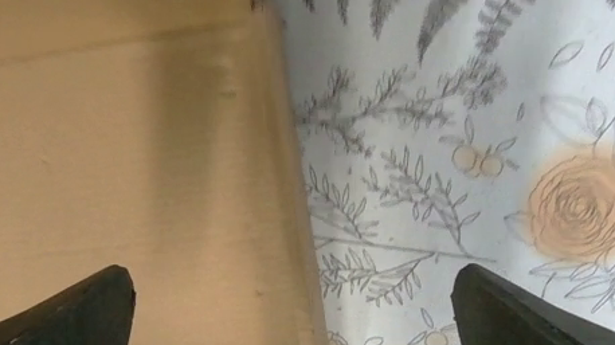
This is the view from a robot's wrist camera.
Question: If the gripper were to line up with the floral cloth at column 572, row 38, would it shift left or right?
[A] right [B] left
Answer: A

Question: How far must you still advance to be level with the floral cloth at column 572, row 38?
[A] 9.2 cm [B] 4.4 cm [C] 40.1 cm [D] 19.3 cm
Answer: A

